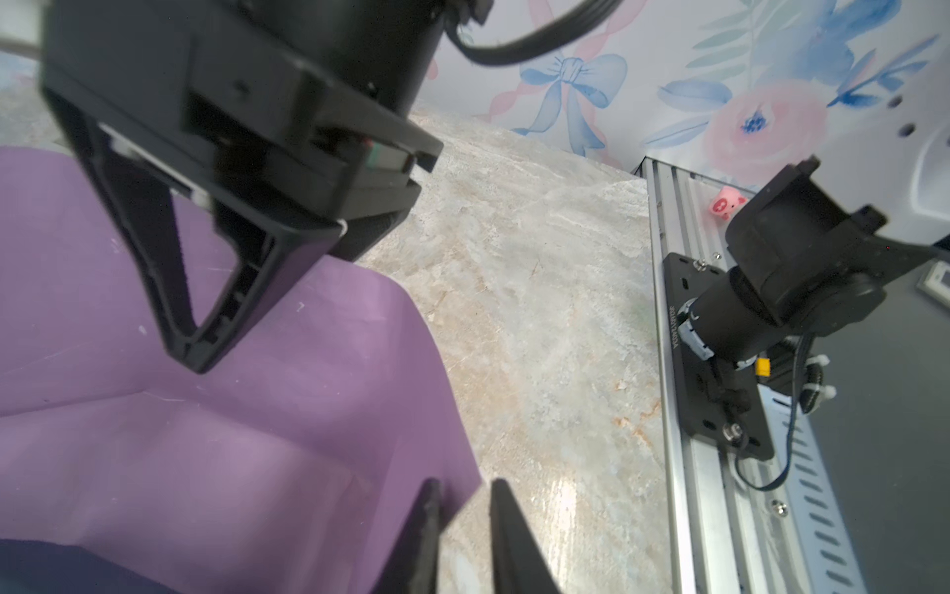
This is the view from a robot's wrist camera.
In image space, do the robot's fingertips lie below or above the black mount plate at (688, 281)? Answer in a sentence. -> The robot's fingertips appear below the black mount plate at (688, 281) in the shot.
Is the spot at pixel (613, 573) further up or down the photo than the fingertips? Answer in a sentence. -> In the photo, the spot at pixel (613, 573) appears further down.
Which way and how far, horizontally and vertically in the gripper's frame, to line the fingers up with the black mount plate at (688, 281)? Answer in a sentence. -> The in-plane displacement from the gripper axis to the black mount plate at (688, 281) amounts to 23.5 cm right and 5.4 cm down.
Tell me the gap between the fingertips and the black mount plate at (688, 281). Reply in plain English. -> Straight-line range from the fingertips to the black mount plate: 35.8 cm.
